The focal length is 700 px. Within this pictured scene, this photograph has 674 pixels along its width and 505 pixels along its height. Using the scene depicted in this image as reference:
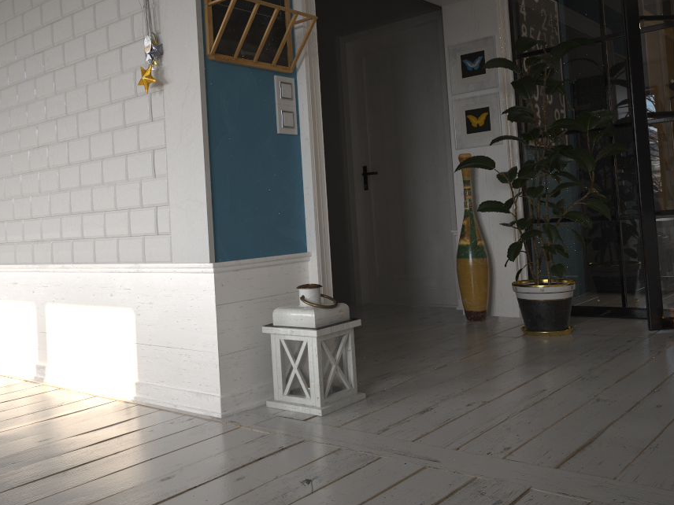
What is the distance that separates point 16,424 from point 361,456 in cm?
147

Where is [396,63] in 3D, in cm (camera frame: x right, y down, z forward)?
(49, -156, 566)

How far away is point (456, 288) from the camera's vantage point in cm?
539

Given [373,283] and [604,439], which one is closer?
[604,439]

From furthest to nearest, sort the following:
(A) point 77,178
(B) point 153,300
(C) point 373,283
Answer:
(C) point 373,283, (A) point 77,178, (B) point 153,300

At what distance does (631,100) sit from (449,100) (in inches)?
54.4

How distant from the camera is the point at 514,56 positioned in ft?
15.7

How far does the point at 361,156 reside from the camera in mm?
5940

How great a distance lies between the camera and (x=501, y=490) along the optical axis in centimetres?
190

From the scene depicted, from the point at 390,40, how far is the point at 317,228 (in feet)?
10.0

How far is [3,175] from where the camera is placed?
12.2ft

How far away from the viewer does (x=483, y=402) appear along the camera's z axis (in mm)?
2743

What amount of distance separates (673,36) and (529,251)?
1.64 m

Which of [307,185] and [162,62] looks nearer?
[162,62]

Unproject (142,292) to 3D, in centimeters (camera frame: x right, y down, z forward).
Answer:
(-84, 17, 303)

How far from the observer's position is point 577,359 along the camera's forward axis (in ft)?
11.2

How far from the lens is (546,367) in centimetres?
327

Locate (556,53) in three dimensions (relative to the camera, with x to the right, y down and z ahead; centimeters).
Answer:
(129, -117, 404)

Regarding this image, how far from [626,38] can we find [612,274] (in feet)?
4.89

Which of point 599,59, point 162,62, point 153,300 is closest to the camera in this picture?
point 162,62

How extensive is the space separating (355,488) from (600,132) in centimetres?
307

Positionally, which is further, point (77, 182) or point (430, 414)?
point (77, 182)

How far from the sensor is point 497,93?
186 inches
